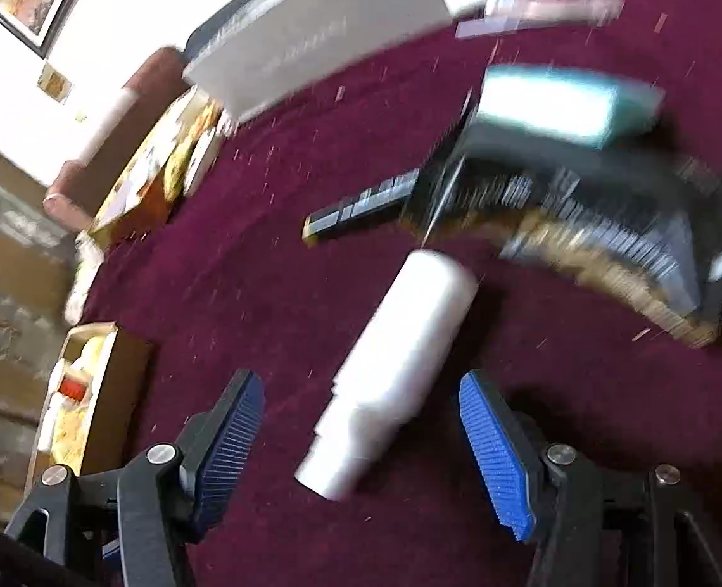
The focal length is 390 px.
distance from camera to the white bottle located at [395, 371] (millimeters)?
129
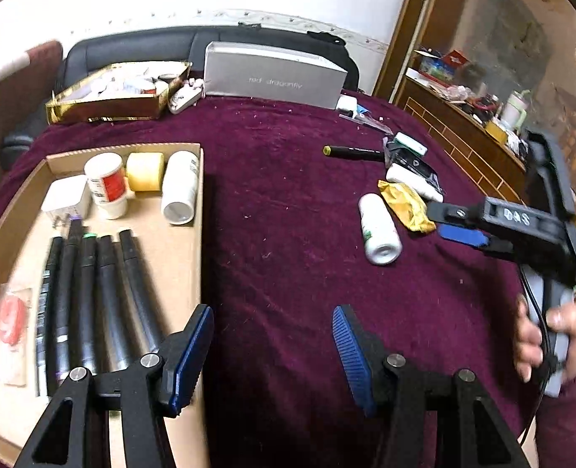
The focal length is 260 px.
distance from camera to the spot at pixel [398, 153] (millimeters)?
356
